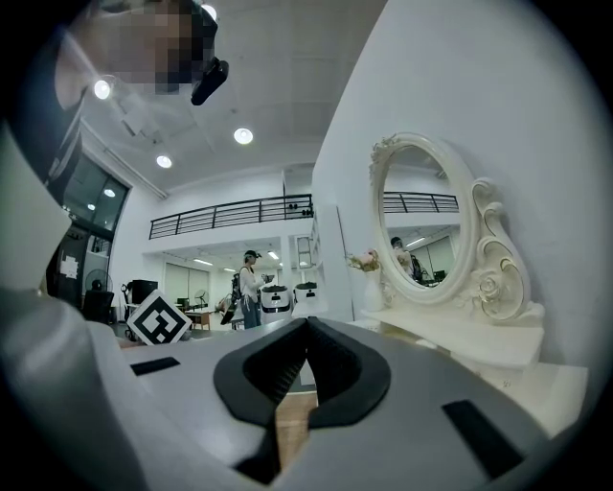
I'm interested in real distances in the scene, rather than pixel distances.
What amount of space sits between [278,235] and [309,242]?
56.19 inches

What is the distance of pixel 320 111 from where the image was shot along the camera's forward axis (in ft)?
10.98

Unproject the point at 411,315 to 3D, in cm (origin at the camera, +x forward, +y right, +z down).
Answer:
(43.8, 38.7, 25.9)

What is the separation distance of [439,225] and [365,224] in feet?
1.90

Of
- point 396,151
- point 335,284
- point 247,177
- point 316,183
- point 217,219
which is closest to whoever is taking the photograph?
point 396,151

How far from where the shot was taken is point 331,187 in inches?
69.11

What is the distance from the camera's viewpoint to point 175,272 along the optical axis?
4722 mm

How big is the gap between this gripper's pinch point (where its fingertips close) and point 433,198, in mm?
547

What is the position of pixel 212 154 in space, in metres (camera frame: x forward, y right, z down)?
(4.017, -3.283, -3.161)

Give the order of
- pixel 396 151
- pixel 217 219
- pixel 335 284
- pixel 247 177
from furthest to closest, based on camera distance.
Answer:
1. pixel 247 177
2. pixel 217 219
3. pixel 335 284
4. pixel 396 151

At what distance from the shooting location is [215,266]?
547.4cm

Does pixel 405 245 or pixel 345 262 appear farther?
pixel 345 262

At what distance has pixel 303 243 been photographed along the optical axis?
2.46 metres

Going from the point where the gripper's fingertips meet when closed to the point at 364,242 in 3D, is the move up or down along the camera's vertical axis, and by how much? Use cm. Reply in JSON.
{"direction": "up", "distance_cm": 8.0}

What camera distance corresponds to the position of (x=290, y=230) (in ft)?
11.99

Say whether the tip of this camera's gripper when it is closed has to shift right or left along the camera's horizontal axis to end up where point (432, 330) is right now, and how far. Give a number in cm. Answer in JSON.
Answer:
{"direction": "right", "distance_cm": 33.6}

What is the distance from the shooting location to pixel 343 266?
1.39m

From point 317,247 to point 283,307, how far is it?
1446 mm

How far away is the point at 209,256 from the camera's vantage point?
4486 millimetres

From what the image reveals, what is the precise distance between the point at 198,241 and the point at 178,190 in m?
2.66

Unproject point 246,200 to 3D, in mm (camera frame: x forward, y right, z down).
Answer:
(4029, -1790, -1341)

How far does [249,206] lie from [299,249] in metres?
2.46

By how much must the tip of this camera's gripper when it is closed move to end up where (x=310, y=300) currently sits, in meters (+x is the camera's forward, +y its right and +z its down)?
(2.385, 0.077, 0.921)

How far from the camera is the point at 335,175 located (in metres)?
1.52

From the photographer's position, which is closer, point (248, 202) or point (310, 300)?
point (310, 300)

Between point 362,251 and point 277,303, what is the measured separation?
6.815ft

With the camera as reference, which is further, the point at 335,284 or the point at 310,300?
the point at 310,300
